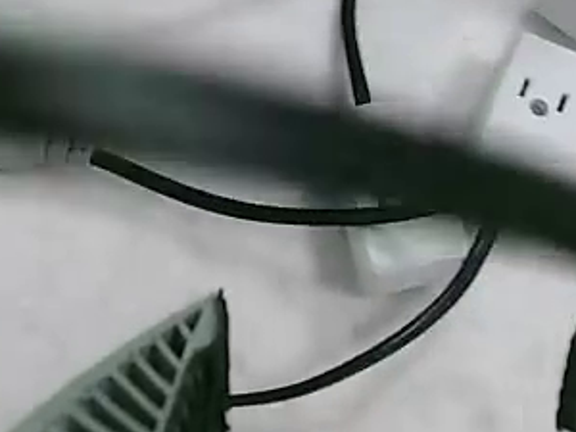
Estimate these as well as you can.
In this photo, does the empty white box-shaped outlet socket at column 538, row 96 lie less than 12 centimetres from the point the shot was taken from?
No.
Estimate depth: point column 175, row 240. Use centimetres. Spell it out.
Twenty-four centimetres.
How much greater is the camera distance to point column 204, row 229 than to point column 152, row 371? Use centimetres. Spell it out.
Thirteen centimetres.
